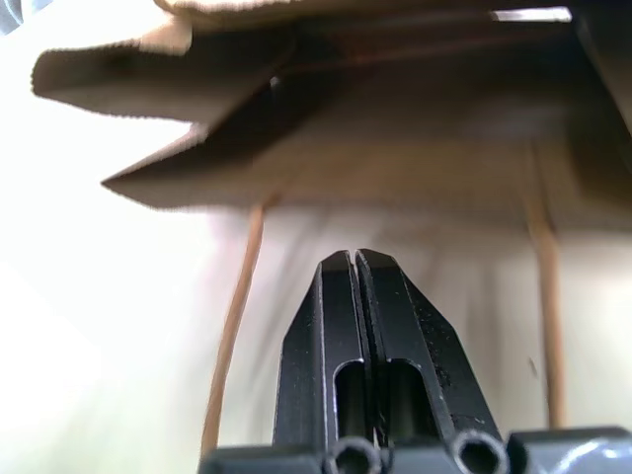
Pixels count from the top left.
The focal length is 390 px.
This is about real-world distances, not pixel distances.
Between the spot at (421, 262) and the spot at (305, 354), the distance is 0.060 metres.
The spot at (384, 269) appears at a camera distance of 0.081 metres.
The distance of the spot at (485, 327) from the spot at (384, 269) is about 0.040 metres.
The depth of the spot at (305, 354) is 0.067 metres.
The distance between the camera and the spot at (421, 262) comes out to 0.115 metres.
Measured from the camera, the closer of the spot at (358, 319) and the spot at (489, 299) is the spot at (358, 319).
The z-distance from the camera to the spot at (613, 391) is 0.089 metres.
